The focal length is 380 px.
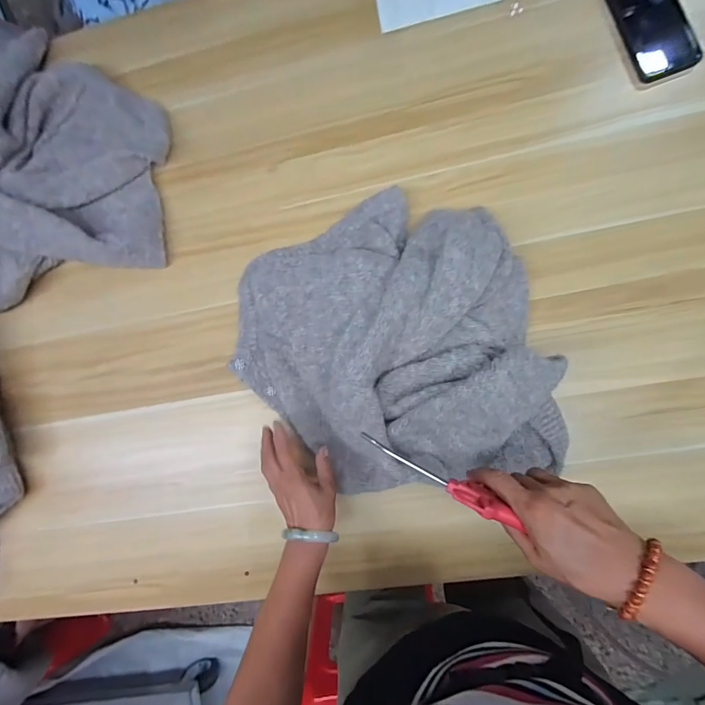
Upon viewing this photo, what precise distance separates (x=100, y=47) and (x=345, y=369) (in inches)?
28.88

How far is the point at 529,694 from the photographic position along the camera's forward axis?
304 millimetres

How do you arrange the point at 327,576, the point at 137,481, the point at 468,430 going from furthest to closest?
the point at 137,481 → the point at 327,576 → the point at 468,430

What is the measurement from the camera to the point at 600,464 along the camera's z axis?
58.0 centimetres

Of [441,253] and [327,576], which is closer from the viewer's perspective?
[441,253]

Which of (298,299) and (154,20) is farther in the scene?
(154,20)

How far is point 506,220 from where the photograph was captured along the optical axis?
1.880ft

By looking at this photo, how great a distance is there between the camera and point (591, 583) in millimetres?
300

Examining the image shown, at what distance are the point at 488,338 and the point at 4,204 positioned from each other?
2.364 feet

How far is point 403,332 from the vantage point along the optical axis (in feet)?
1.550

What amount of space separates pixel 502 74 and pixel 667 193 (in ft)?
0.952

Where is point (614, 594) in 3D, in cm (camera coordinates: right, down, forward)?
(19.4, 18.1, 29.1)

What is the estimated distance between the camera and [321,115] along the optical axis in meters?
0.640

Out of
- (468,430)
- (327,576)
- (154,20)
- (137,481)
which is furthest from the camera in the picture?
(154,20)

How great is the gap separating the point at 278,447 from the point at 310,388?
103 millimetres

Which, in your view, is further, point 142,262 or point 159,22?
point 159,22

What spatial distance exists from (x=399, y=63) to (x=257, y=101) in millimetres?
240

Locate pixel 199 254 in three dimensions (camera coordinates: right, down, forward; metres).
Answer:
(-0.257, -0.163, 0.618)

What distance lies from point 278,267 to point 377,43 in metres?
0.413

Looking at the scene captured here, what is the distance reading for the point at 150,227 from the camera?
0.585 metres

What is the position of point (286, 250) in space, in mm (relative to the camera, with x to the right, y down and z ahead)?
(-102, -156, 573)

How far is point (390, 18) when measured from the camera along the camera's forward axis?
1.998 feet

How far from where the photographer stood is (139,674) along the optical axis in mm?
1126
